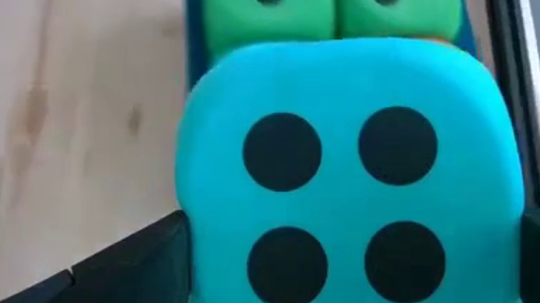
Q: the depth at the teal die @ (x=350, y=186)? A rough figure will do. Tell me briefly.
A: I'd say 100 millimeters.
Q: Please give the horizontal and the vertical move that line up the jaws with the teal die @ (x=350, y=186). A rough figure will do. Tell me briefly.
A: Approximately 4 millimeters to the left and 14 millimeters up.
